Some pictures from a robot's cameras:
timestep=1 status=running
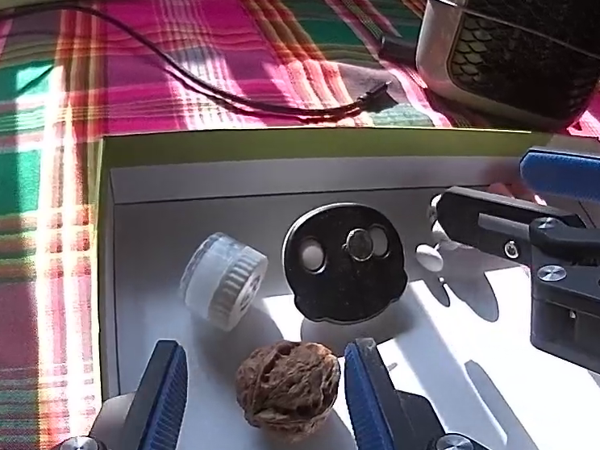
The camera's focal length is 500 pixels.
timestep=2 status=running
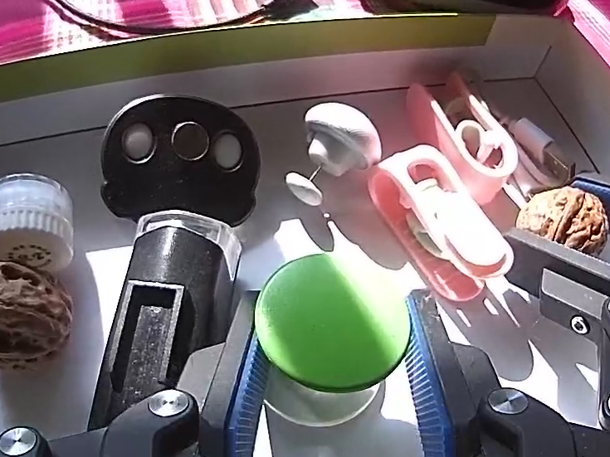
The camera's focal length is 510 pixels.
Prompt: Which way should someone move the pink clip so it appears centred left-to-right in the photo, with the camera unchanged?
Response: Left

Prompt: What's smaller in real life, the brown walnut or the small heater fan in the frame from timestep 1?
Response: The brown walnut

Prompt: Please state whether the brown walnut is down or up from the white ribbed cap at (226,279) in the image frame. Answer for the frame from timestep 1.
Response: Down

